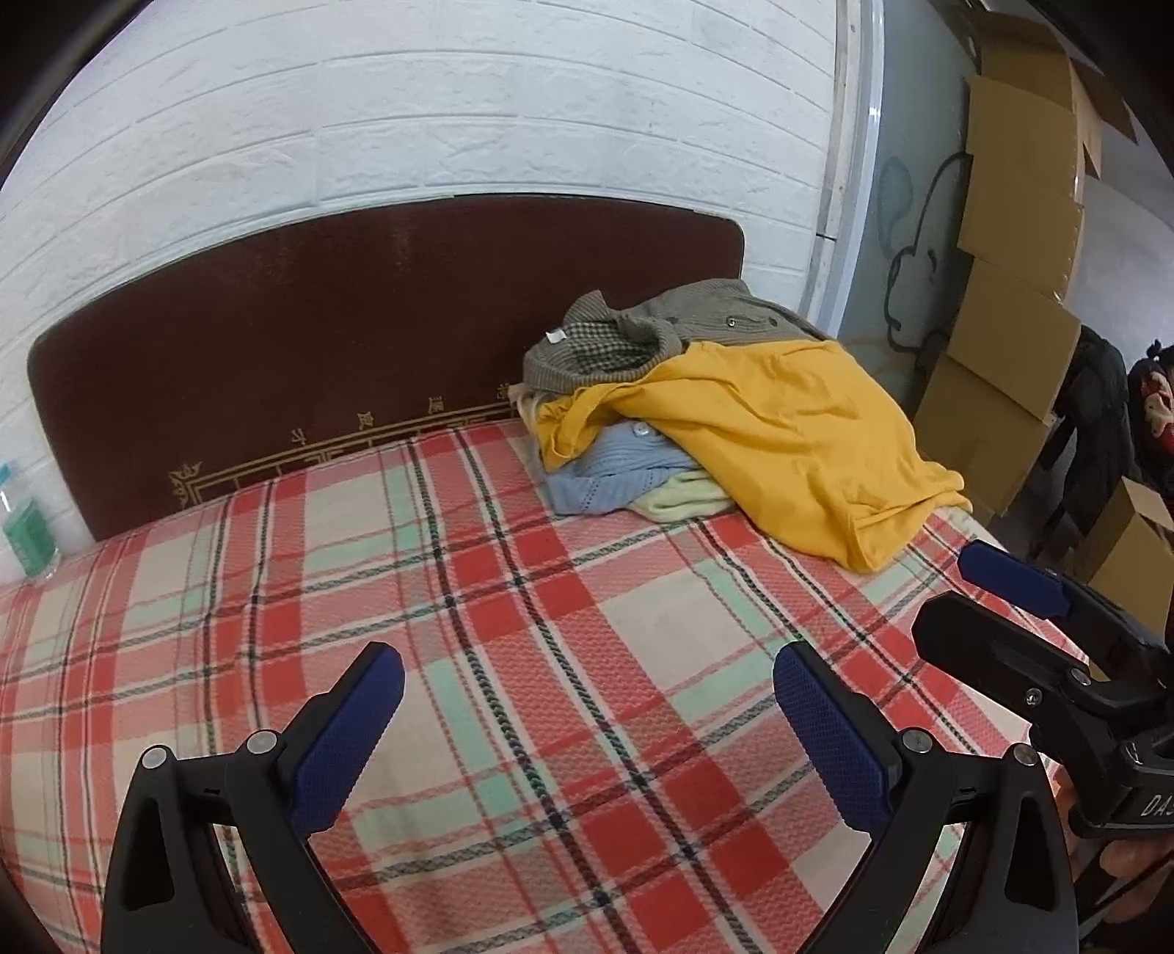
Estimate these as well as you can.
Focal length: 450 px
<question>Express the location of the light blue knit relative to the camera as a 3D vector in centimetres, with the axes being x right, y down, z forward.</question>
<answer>(3.2, -4.5, 34.5)</answer>
